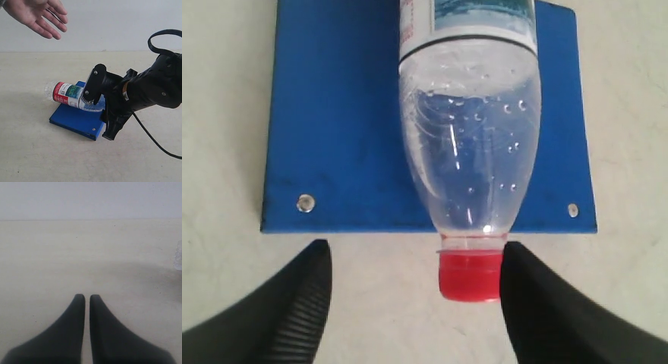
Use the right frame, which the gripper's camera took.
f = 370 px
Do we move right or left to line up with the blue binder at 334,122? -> Left.
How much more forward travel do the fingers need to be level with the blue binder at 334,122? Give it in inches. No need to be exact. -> Roughly 3 inches ahead of the tips.
